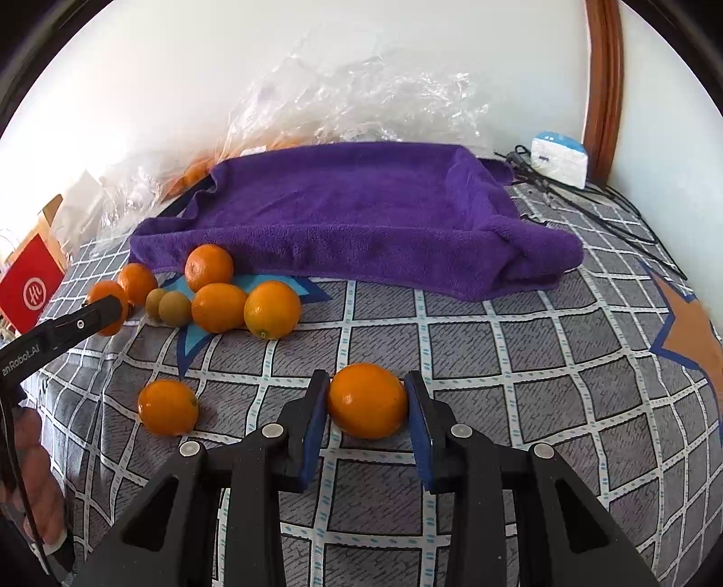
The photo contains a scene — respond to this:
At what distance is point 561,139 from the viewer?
0.945ft

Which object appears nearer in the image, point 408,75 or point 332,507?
point 332,507

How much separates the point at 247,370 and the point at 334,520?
92 millimetres

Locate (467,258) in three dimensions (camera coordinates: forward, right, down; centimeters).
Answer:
(15.2, 5.8, -2.8)

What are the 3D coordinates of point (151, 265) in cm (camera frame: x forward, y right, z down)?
(21.7, -21.8, -4.3)

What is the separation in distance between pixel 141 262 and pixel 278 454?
0.901 ft

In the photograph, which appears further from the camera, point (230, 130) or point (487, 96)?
point (230, 130)

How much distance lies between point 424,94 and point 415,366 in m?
0.382

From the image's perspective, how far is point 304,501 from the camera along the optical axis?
9.3 cm

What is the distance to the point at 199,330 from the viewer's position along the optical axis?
0.165 metres

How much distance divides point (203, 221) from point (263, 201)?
0.075 meters

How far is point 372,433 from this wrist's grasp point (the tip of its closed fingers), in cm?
3.2

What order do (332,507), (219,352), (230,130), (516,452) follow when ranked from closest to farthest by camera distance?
(516,452) < (332,507) < (219,352) < (230,130)

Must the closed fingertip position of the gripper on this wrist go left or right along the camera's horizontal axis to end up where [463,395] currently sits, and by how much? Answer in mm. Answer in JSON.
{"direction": "right", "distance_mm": 45}

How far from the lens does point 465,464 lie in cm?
6.2

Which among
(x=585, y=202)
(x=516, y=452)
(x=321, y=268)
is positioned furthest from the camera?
(x=585, y=202)

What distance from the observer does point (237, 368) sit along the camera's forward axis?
0.143m

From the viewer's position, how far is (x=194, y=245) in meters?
0.187

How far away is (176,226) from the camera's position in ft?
0.799

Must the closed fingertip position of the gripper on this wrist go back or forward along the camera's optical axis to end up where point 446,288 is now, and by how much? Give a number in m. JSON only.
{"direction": "forward", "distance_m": 0.037}

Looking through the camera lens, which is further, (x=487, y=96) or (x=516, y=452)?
(x=487, y=96)

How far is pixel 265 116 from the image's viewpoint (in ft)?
1.184

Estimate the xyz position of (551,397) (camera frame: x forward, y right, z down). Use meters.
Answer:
(0.113, 0.093, 0.045)

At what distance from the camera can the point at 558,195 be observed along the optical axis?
264mm

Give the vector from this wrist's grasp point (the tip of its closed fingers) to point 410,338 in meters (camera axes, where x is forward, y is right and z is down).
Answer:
(0.019, 0.023, -0.020)

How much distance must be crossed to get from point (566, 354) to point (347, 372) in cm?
12.3

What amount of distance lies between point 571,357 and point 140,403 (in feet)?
0.776
